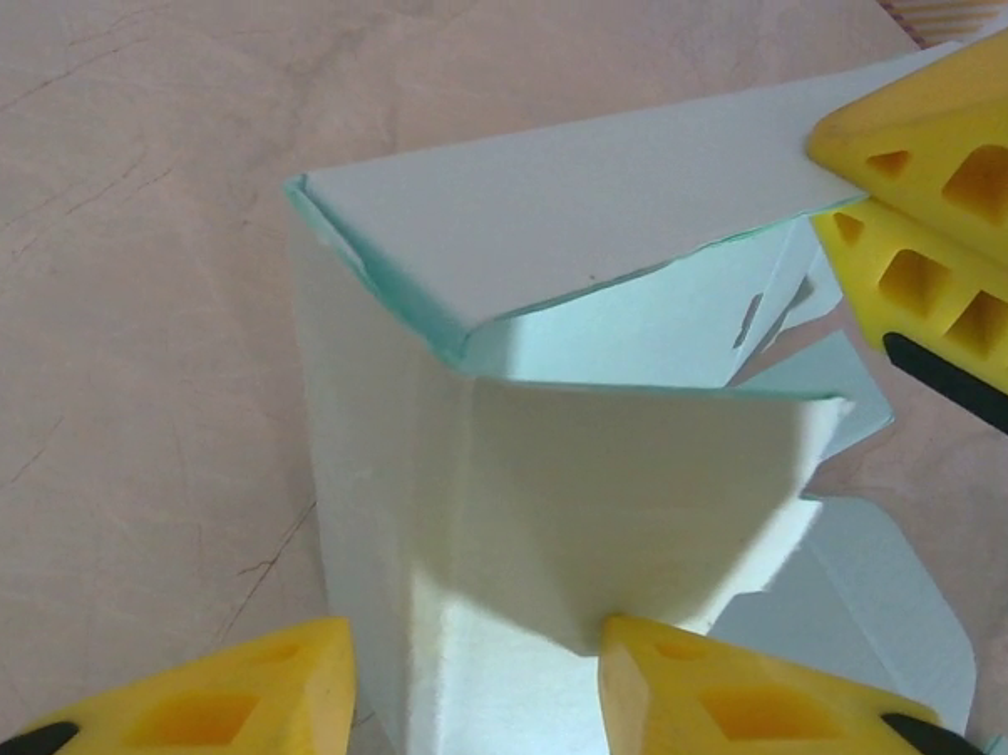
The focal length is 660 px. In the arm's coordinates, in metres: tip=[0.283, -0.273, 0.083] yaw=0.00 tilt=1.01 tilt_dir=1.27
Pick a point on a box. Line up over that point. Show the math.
Box: pixel (581, 486)
Spot straight below the gripper: (476, 652)
Error right in the picture ≈ -0.002 m
Error up in the picture ≈ 0.014 m
Picture right, in the arm's axes = (cos(yaw), sin(yaw)) = (cos(0.00), sin(0.00)) = (1.000, 0.000)
Picture up, in the arm's axes = (-sin(yaw), cos(yaw)) = (0.000, 1.000)
Move = error right · picture right + error up · picture up = -0.002 · (1.000, 0.000) + 0.014 · (0.000, 1.000) = (-0.002, 0.014) m
New position = tip + move = (0.283, -0.273) + (-0.002, 0.014) = (0.281, -0.259) m
Length of the move = √((-0.002)² + 0.014²) = 0.014 m
Lined up before the move (within 0.02 m)? 0.014 < 0.02, so yes
